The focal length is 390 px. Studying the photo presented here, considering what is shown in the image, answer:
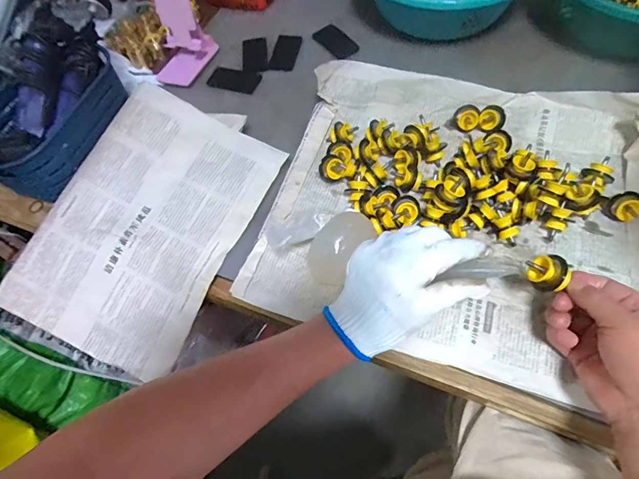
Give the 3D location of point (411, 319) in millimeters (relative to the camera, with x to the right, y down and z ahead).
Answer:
(83, 71, 346)

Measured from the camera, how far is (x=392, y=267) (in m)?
0.34

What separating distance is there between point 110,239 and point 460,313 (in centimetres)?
41.3

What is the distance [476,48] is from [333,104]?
0.28 m

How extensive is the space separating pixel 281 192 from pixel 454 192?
0.21 metres

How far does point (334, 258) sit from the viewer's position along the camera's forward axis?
395 millimetres

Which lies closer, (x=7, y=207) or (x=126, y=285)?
(x=126, y=285)

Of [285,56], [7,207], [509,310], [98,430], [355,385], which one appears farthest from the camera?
[355,385]

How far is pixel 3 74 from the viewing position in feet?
1.83

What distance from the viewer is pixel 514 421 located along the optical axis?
0.39 meters

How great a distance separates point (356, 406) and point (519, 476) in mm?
612

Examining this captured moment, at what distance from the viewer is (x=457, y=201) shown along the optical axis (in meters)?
0.42

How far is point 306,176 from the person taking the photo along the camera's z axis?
0.50 m

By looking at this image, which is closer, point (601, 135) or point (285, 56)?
point (601, 135)

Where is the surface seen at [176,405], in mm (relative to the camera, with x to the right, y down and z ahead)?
(-112, 130, 304)

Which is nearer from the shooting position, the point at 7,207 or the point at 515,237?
the point at 515,237

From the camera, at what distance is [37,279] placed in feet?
1.52

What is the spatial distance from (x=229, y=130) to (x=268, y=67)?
164 mm

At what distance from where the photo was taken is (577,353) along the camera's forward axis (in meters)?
0.35

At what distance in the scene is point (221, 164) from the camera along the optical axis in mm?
505

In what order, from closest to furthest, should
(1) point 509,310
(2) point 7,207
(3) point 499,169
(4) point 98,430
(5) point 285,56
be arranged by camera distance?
(4) point 98,430, (1) point 509,310, (3) point 499,169, (2) point 7,207, (5) point 285,56

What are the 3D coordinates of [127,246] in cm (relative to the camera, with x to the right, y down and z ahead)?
(-23.4, 0.9, 47.1)

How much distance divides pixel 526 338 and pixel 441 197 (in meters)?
0.17
